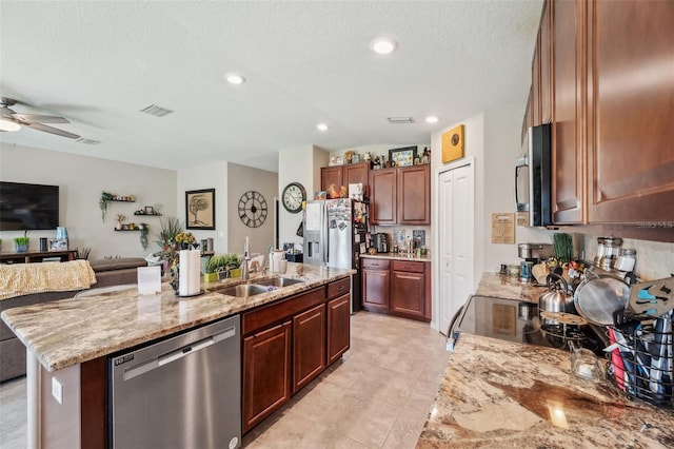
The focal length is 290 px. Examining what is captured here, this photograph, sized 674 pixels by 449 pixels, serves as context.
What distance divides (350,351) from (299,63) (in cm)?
282

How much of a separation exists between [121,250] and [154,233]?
2.37 feet

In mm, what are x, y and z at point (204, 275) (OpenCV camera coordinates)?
(-1024, 396, 2234)

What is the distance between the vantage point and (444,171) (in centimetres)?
375

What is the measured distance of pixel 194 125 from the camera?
392 centimetres

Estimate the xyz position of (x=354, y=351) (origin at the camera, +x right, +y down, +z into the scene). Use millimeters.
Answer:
(189, 1377, 3129)

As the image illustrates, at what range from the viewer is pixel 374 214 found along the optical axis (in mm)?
4676

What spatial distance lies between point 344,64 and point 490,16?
3.35 ft

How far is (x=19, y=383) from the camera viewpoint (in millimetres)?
2436

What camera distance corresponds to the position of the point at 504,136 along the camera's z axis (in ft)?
9.91

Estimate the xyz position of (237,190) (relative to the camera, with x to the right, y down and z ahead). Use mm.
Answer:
(-2200, -756, 6371)

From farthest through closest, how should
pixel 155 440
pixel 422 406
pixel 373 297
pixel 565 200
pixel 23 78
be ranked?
1. pixel 373 297
2. pixel 23 78
3. pixel 422 406
4. pixel 155 440
5. pixel 565 200

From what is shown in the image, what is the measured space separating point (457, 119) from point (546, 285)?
79.9 inches

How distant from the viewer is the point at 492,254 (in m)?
3.11

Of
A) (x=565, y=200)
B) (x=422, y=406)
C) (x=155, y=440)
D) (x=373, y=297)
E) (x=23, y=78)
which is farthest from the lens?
(x=373, y=297)

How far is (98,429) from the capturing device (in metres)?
1.15

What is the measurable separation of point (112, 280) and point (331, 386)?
2433 mm

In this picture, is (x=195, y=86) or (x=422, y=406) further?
(x=195, y=86)

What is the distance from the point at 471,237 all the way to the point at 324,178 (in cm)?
264

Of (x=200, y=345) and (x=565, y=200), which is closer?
(x=565, y=200)

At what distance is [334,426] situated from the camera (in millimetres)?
1991

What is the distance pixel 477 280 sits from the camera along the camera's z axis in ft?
10.5

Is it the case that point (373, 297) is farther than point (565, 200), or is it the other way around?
point (373, 297)
